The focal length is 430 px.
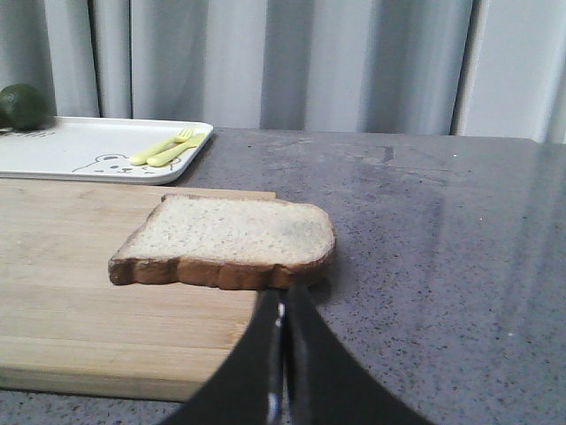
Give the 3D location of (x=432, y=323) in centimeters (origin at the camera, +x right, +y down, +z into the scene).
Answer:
(9.2, 7.4, 26.6)

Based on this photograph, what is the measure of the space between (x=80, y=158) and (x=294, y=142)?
0.296 meters

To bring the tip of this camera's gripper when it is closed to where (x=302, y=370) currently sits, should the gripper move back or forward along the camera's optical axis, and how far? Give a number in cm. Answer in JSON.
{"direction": "back", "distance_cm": 4.1}

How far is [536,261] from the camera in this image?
34.0 cm

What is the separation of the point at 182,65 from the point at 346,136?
30.7 centimetres

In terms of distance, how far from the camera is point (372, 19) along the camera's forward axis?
26.58 inches

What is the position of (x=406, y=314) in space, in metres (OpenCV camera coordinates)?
(0.079, 0.070, 0.274)

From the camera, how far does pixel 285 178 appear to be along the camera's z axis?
505 mm

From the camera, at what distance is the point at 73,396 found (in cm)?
21.0

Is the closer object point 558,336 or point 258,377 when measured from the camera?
point 258,377

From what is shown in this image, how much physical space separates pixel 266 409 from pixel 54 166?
0.522m

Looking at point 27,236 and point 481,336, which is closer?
point 481,336

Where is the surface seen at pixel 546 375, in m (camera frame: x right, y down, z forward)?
(0.139, 0.091, 0.229)

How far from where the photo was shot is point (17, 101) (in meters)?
0.623

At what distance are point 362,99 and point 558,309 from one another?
1.647ft

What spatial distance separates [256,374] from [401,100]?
0.703 meters

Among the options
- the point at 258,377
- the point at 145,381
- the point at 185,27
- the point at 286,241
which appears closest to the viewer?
the point at 258,377

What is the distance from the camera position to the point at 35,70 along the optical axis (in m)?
0.761

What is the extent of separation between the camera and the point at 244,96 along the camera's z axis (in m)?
0.745

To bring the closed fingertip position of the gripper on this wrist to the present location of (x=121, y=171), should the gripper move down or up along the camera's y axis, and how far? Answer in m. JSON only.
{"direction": "up", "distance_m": 0.067}

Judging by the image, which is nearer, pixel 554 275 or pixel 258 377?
pixel 258 377

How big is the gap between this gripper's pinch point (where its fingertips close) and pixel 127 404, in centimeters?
13.3

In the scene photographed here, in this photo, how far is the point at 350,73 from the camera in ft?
2.329

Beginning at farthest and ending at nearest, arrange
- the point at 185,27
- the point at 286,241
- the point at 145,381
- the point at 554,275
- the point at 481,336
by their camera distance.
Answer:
the point at 185,27, the point at 554,275, the point at 286,241, the point at 481,336, the point at 145,381

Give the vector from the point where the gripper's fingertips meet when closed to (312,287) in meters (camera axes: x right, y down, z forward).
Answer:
(0.019, 0.027, 0.184)

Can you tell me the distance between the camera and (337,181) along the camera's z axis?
19.81 inches

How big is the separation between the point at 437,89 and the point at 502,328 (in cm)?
52.0
